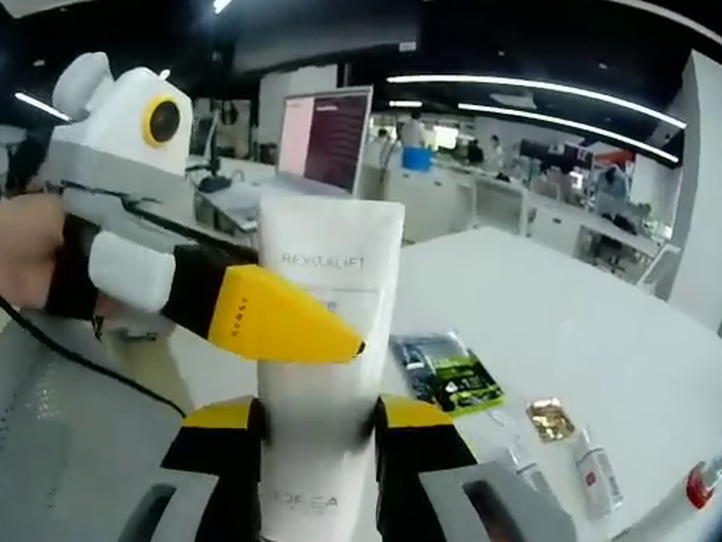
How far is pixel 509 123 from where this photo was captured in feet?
15.476

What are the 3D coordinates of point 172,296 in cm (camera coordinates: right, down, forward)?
(-6.2, 0.9, 8.7)

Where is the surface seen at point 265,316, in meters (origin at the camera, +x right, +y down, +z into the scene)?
(-0.029, 0.014, 0.091)

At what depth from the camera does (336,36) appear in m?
0.468

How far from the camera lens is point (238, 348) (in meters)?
0.090

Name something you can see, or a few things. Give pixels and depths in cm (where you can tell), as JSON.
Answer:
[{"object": "table", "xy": [542, 307], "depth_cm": 57.0}, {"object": "white tube", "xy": [320, 394], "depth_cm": 10.0}, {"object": "small bottles", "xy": [595, 473]}]

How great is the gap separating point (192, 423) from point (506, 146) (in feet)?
19.784

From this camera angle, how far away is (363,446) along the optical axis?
10.2 centimetres

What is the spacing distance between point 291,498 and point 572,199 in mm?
4720

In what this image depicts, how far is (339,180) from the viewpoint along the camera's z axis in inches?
25.05

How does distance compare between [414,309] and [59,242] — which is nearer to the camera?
[59,242]

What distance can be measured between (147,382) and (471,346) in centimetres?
44.8

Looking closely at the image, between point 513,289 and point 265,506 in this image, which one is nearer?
point 265,506

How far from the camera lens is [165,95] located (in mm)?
108

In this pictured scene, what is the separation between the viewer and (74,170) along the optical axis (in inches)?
3.13

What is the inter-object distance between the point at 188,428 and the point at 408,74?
589.4 cm

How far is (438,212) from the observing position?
2.696 meters

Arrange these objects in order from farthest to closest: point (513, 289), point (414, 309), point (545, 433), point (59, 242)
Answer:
point (513, 289) → point (414, 309) → point (545, 433) → point (59, 242)
